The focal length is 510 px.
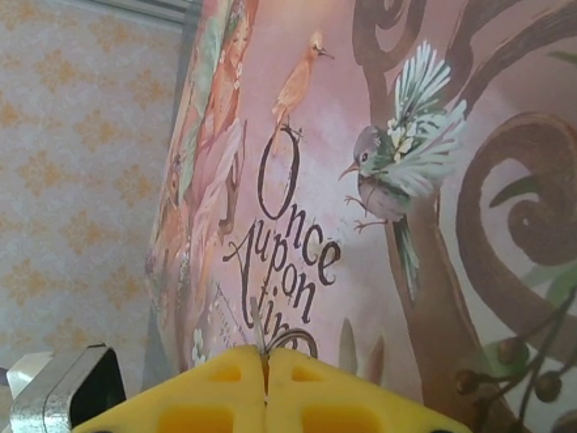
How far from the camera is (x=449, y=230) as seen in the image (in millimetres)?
84

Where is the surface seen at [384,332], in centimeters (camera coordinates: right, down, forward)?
(1.8, 2.2, 9.8)

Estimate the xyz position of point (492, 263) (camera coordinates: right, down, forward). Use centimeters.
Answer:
(3.0, 0.7, 7.6)

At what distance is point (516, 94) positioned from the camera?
7.4 centimetres

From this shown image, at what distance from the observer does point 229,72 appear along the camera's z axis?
191 millimetres

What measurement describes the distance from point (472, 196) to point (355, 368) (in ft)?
0.14

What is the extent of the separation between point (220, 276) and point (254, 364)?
3.73 inches

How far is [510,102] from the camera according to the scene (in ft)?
0.25

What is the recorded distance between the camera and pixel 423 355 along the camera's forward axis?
0.09m

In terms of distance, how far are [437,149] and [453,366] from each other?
35 millimetres

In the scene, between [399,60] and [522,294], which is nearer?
[522,294]

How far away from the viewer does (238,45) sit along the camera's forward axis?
0.606 ft

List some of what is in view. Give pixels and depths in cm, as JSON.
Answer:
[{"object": "slim silvery key", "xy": [258, 329], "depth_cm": 14.7}]

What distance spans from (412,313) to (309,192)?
0.152 ft

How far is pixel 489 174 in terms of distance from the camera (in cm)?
7.8

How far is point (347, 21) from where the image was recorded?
0.386ft

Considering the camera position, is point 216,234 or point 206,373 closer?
point 206,373

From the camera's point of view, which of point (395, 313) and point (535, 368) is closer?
point (535, 368)
